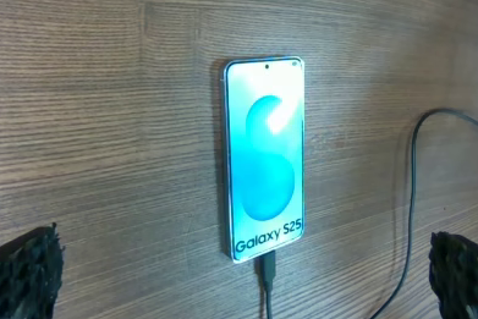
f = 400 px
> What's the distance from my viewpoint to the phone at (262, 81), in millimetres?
~276 millimetres
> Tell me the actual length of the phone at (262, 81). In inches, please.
~5.7 inches
